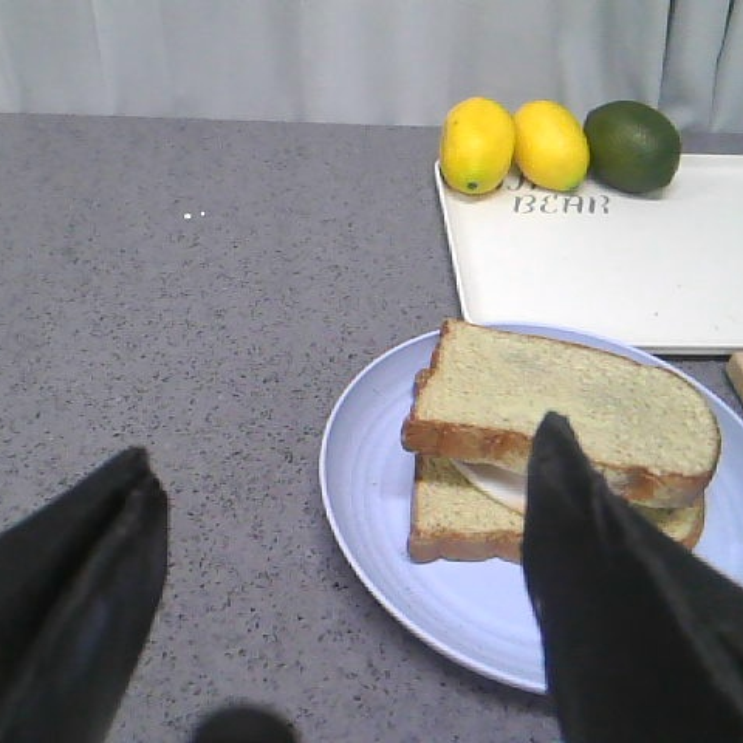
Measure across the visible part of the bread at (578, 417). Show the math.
Real size ≈ 14.3 cm
Edges: (416, 380), (718, 449)
Size in the image = √((718 - 416)² + (449 - 380)²) = 310 px
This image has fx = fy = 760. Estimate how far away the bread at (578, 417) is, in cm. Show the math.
Distance = focal length × real size / size in the image = 760 × 14.3 / 310 = 35.1 cm
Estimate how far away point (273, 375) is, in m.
0.46
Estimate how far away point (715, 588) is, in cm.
7.9
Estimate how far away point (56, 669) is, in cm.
7.9
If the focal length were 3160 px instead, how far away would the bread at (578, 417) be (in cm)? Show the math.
Distance = focal length × real size / size in the image = 3160 × 14.3 / 310 = 145.8 cm
